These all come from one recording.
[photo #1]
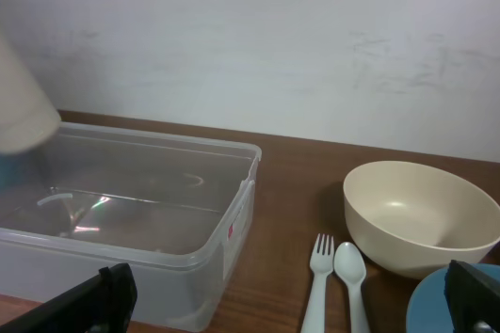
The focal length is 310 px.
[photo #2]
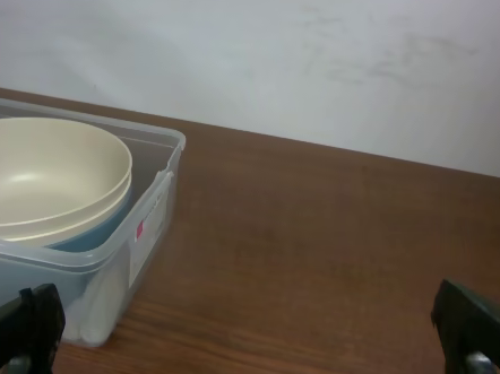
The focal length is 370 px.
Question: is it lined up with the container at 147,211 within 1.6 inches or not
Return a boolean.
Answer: False

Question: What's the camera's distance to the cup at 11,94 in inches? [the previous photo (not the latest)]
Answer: 10.9

